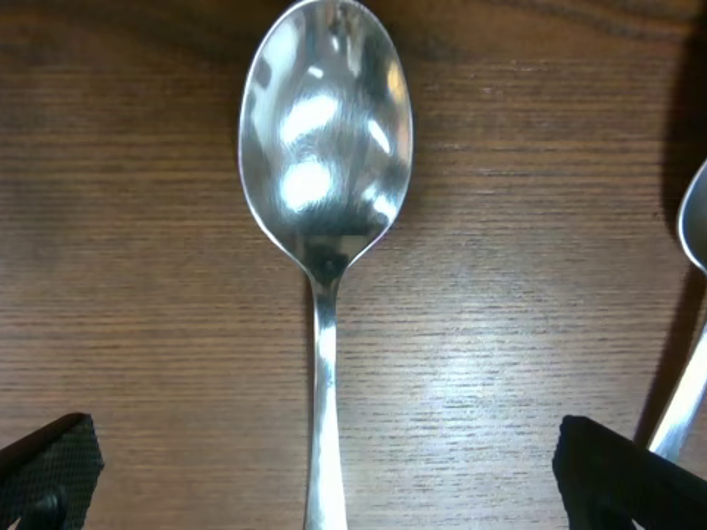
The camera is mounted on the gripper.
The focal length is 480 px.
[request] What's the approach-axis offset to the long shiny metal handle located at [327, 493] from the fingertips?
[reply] Moving straight along its axis, the tool tip reaches the level of the long shiny metal handle located at [327, 493] after 0.042 meters.
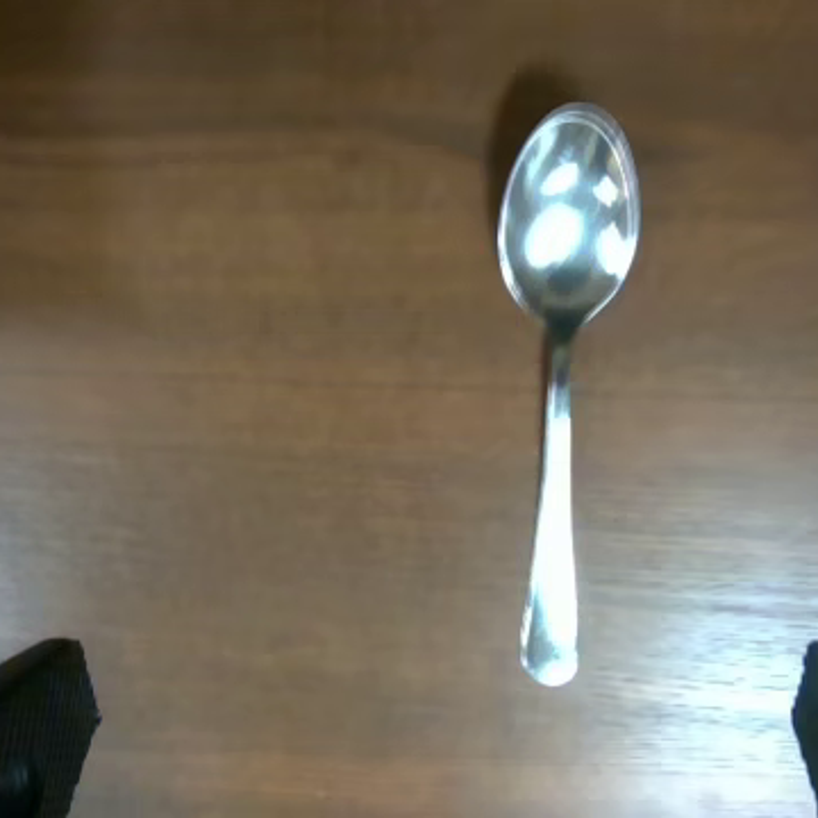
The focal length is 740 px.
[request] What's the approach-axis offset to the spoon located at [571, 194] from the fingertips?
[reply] Moving straight along its axis, the tool tip reaches the level of the spoon located at [571, 194] after 0.148 meters.
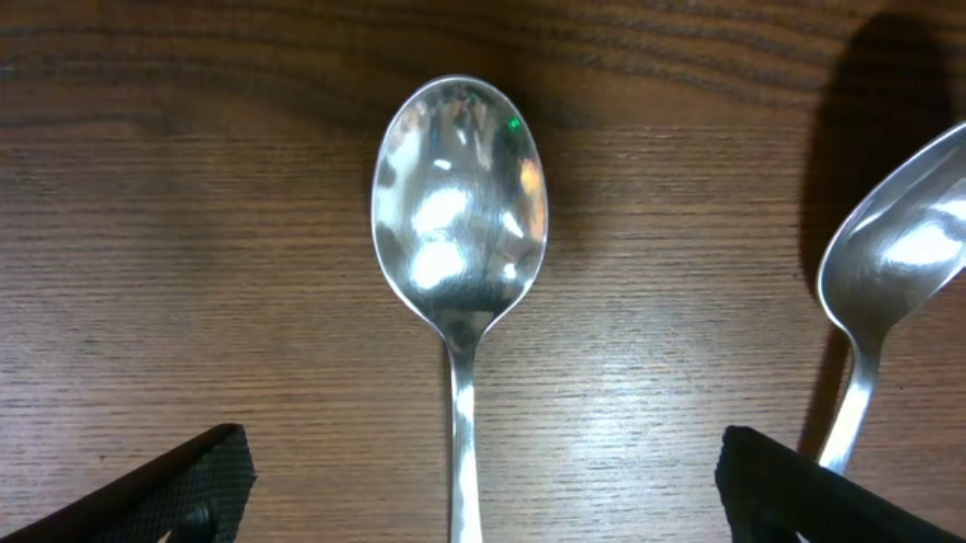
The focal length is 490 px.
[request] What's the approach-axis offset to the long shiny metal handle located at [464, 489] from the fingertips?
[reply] Moving straight along its axis, the tool tip reaches the level of the long shiny metal handle located at [464, 489] after 0.036 meters.
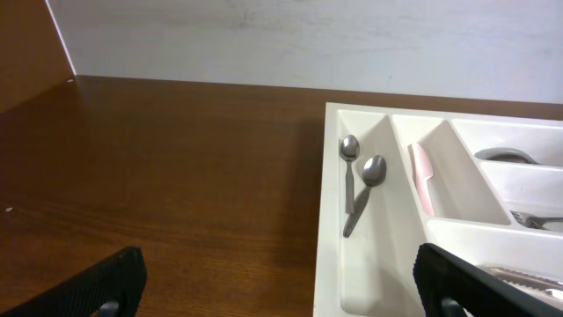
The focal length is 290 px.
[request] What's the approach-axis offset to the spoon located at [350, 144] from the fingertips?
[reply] Moving straight along its axis, the tool tip reaches the level of the spoon located at [350, 144] after 0.304 meters.
